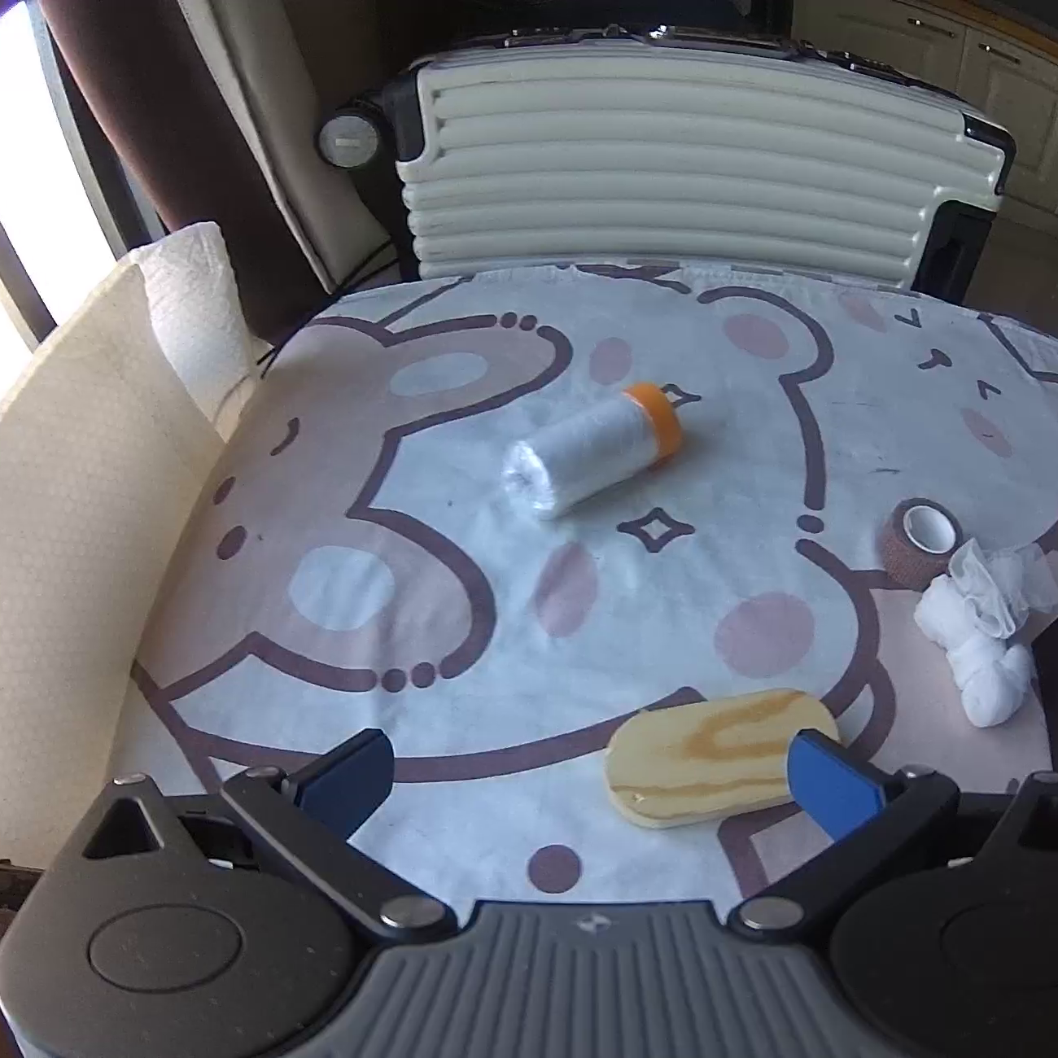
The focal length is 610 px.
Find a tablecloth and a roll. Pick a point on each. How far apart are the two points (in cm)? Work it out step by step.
Tablecloth: pixel (446, 618), depth ≈ 28.1 cm
Roll: pixel (585, 464), depth ≈ 28.6 cm
Offset across the image ≈ 9.8 cm
Depth offset = 28.6 - 28.1 = 0.5 cm
Straight-line distance = √(offset across the image² + depth offset²) = √(9.8² + 0.5²) = 9.8 cm
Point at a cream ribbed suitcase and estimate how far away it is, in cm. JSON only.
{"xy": [675, 179], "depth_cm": 36.4}
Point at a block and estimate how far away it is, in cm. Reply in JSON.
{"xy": [715, 765], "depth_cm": 21.8}
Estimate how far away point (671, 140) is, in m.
0.34
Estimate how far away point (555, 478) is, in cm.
28.1
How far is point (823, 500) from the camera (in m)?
0.31
